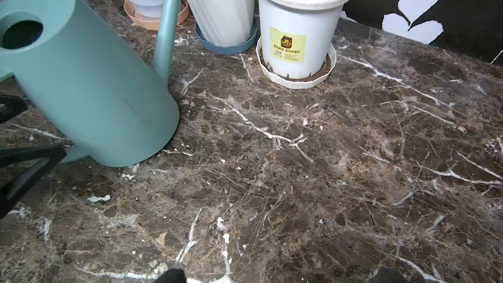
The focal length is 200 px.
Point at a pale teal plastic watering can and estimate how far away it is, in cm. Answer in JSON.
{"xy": [82, 75], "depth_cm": 20.7}
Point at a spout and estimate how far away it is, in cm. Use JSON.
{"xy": [164, 62], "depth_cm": 29.6}
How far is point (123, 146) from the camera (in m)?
0.277
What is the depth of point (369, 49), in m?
0.458
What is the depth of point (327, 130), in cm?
35.9
